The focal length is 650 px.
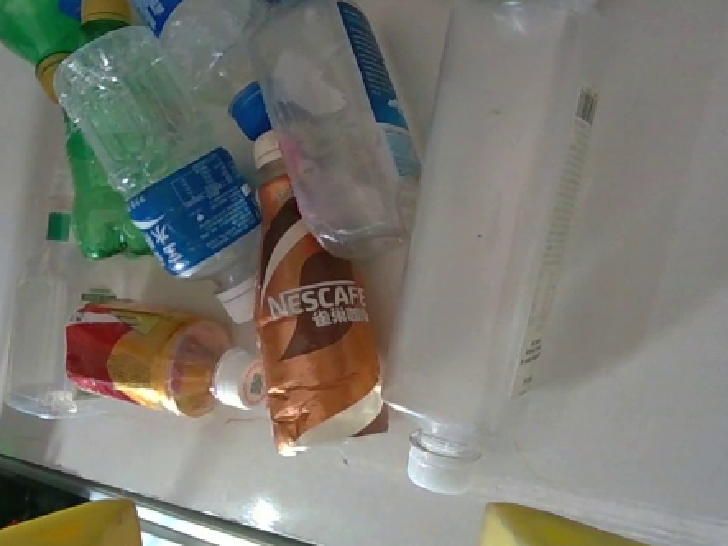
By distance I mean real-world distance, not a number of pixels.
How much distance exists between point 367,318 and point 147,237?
125 mm

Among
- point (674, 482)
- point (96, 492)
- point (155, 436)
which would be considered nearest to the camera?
point (674, 482)

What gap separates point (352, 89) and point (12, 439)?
1.418 ft

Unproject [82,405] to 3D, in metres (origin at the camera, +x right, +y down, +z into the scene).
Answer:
(-0.208, 0.098, 0.457)

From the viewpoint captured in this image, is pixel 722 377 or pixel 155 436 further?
pixel 155 436

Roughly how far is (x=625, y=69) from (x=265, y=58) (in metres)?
0.16

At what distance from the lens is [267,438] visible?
1.251 feet

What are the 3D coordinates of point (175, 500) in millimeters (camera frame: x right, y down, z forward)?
(-129, 155, 423)

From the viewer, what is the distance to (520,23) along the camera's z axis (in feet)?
0.83

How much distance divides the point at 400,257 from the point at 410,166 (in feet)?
0.16

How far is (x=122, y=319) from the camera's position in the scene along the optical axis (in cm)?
37.3

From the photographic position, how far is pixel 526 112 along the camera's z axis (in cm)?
25.0

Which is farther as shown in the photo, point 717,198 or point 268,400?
point 268,400

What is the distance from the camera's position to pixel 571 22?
249mm

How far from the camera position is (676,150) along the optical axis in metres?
0.28

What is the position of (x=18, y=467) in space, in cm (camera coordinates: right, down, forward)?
(-29.1, 16.4, 51.1)

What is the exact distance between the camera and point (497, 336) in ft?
0.85

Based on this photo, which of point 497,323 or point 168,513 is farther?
point 168,513

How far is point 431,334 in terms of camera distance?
0.27m

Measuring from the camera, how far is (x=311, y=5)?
30.4cm

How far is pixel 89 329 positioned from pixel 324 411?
171 millimetres

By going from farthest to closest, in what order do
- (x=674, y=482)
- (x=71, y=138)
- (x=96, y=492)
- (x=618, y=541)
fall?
(x=96, y=492) → (x=71, y=138) → (x=674, y=482) → (x=618, y=541)

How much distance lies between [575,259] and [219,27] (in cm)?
21.1
